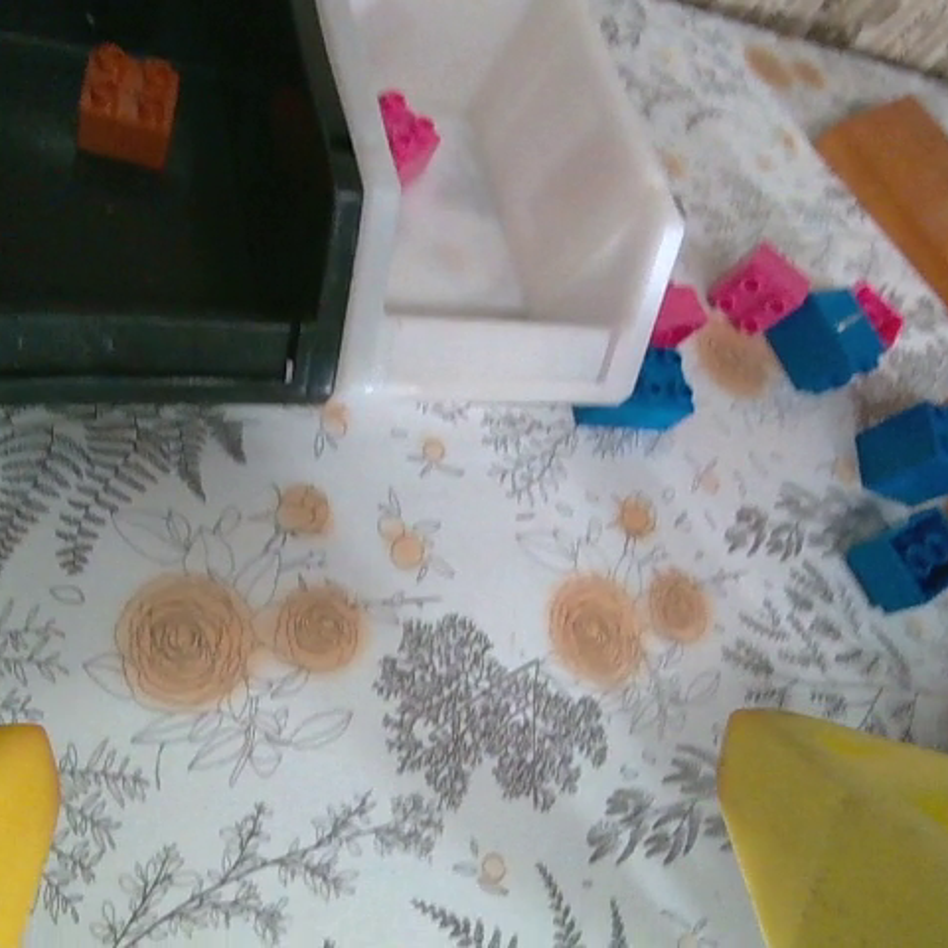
**Measure the gap from the fingertips to the blue brick at pixel [824, 344].**
35.6 cm.

**Give the two-axis move, ignoring depth, that centers the gripper on the black container at pixel [56, 275].**
Left by 10.8 cm, then up by 2.0 cm.

**Advance the TCP 40 cm along its approach direction: would it remain short of the black container at pixel [56, 275]? Reply YES or NO.**
NO.

**In this image, how far are the gripper's fingertips from the pink lego at pixel [763, 287]?**
34.7 cm.

**How far are the gripper fingertips from the blue lego at pixel [921, 455]?**
35.6 cm.

